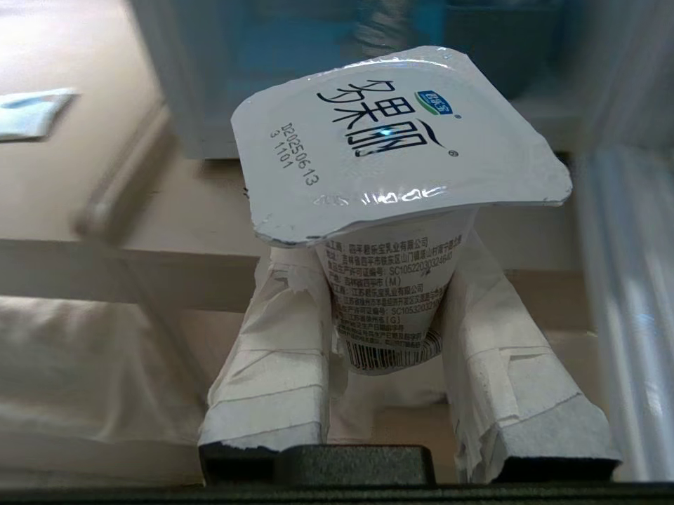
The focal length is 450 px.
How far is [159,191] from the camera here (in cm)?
41.9

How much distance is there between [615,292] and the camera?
0.859 feet

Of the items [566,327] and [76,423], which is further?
[76,423]

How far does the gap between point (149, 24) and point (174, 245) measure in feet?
0.544

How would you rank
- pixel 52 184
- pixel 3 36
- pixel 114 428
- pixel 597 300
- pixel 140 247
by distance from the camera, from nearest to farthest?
1. pixel 597 300
2. pixel 140 247
3. pixel 52 184
4. pixel 3 36
5. pixel 114 428

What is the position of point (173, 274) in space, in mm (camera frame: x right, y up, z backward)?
(-142, -19, -394)

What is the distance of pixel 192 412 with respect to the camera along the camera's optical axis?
29.97 inches

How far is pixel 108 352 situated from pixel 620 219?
0.733 m

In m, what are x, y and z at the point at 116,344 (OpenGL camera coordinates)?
(-0.350, -0.147, -0.723)

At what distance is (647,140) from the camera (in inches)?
12.20

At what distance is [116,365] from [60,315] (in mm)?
119

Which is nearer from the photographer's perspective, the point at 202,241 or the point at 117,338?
the point at 202,241

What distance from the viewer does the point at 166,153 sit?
1.455ft

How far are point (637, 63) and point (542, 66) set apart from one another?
0.115 metres

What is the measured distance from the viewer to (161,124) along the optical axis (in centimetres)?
44.6

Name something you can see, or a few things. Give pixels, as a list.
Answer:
- sealed yogurt cup (393,210)

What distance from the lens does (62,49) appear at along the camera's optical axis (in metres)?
0.632

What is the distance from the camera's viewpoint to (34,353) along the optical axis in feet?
2.504
